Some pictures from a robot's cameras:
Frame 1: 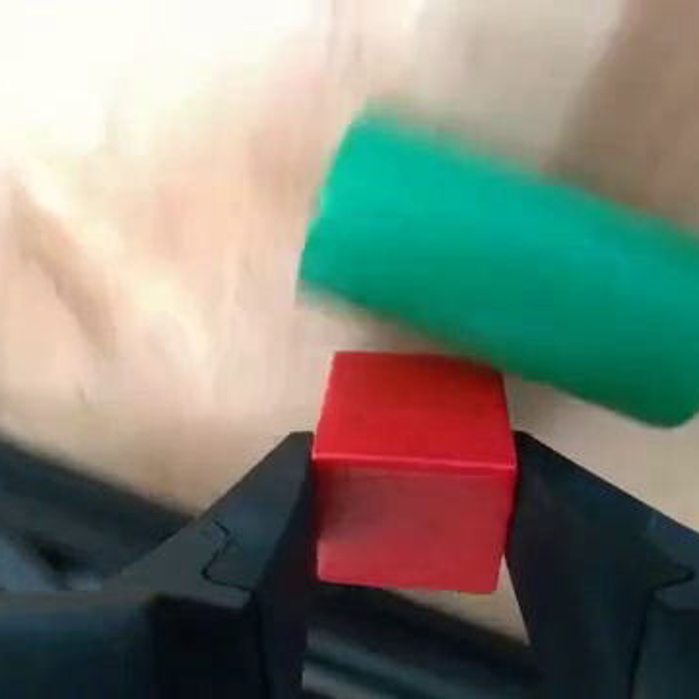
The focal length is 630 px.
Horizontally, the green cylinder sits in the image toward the right.
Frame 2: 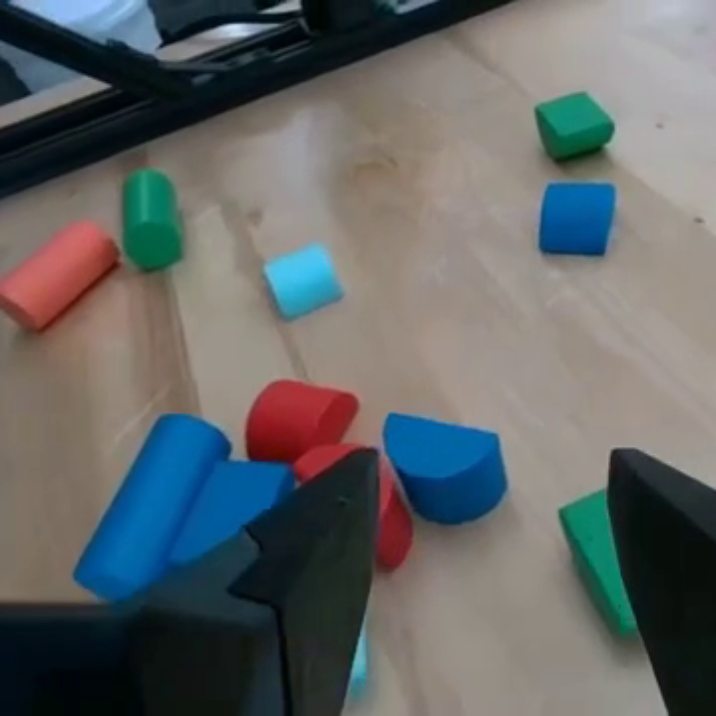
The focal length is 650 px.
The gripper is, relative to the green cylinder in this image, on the right.
